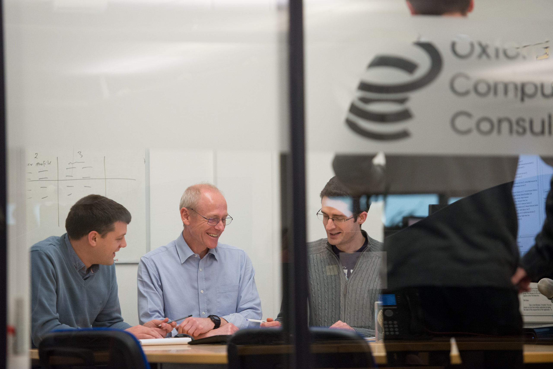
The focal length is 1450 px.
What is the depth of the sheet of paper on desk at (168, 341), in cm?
577.2
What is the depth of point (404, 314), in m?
5.507
